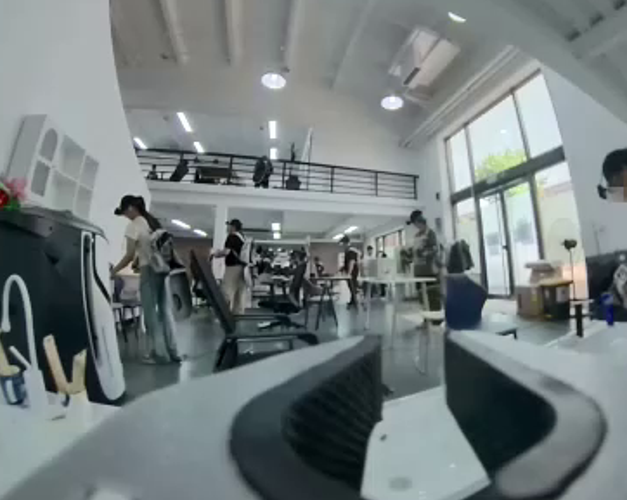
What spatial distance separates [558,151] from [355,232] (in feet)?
16.648

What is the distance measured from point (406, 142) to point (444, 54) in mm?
2748

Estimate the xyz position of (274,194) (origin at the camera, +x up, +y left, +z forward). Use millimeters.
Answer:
(1195, 881, 5838)

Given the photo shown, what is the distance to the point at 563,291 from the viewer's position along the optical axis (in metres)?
2.368

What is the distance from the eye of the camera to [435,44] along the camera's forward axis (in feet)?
11.208

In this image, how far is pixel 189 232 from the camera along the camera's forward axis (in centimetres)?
669.3

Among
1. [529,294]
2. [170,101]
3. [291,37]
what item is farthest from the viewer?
[170,101]

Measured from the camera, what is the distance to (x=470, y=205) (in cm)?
503.1

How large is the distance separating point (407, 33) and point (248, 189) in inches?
185.78

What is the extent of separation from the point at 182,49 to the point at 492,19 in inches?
257.54

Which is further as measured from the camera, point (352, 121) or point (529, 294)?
point (352, 121)

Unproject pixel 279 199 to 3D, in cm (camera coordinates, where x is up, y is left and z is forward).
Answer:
(109.0, 76.6, 587.3)

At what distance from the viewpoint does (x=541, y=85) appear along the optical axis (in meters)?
2.836

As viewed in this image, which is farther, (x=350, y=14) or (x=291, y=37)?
(x=291, y=37)

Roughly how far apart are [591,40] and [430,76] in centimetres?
425.0

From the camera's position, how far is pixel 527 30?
0.859 meters

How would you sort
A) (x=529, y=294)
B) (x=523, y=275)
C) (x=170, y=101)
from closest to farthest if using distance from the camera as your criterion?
(x=529, y=294) → (x=523, y=275) → (x=170, y=101)

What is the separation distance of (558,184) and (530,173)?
1.989 feet

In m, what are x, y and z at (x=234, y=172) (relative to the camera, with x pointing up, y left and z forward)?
(1.716, 1.853, 5.988)

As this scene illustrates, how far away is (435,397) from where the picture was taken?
0.703 meters

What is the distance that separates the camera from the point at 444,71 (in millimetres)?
4575

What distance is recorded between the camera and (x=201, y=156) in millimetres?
6327
